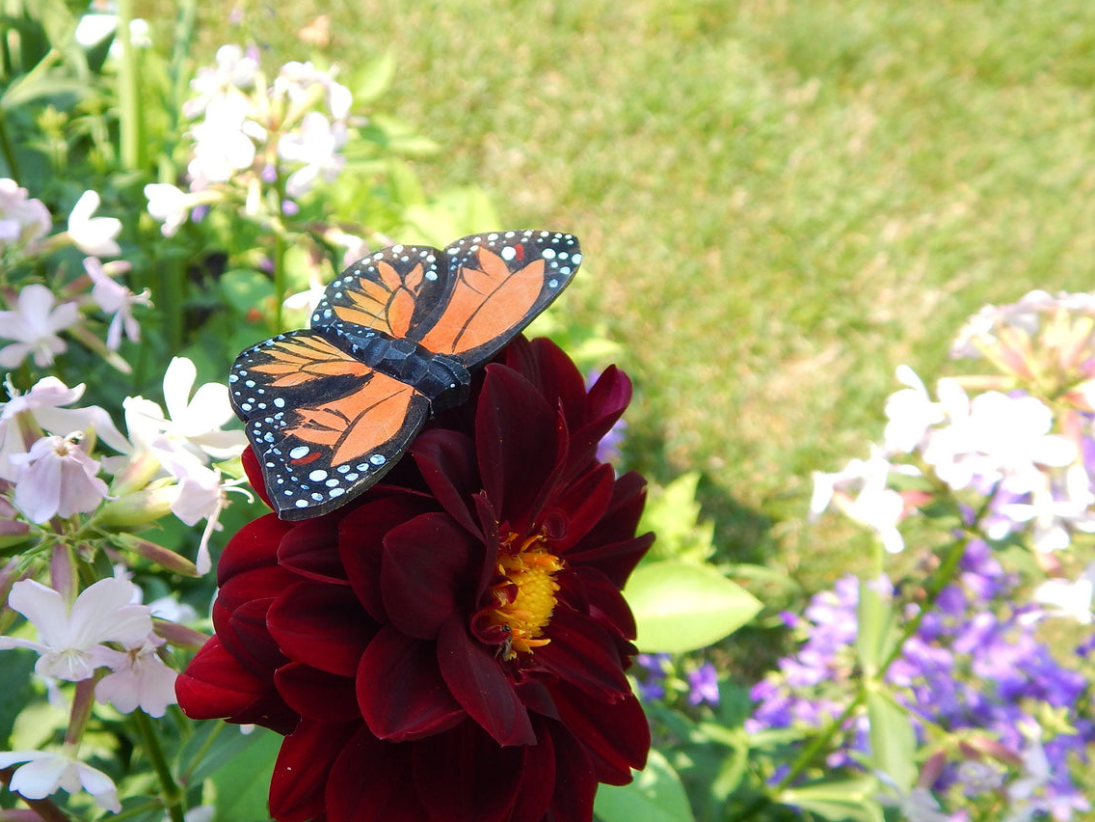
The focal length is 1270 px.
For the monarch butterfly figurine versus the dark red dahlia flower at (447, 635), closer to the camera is the dark red dahlia flower.
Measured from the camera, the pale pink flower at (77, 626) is 8.8 in away.
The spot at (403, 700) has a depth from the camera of 8.1 in.
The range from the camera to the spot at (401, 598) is 8.0 in.
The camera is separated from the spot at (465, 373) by 9.1 in.
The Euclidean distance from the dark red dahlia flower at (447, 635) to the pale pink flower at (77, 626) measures 2.6 in.
